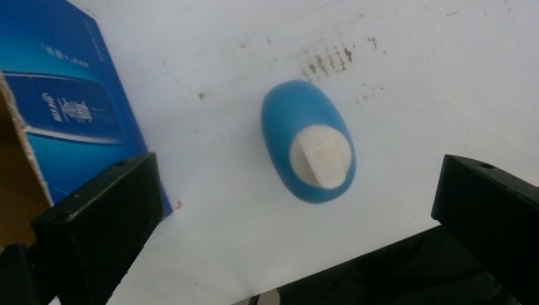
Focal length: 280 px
Query: how long the blue bottle located at (309, 145) is? Reply in plain English.
Result: Around 3.2 in, longest side.
Query: I'm curious how wide the blue bottle located at (309, 145) is. Reply in plain English.
Result: About 1.9 in, judging by the image.
Query: What's the camera's distance to the blue bottle located at (309, 145)? Reply in plain English.
Result: That's 5.6 in.
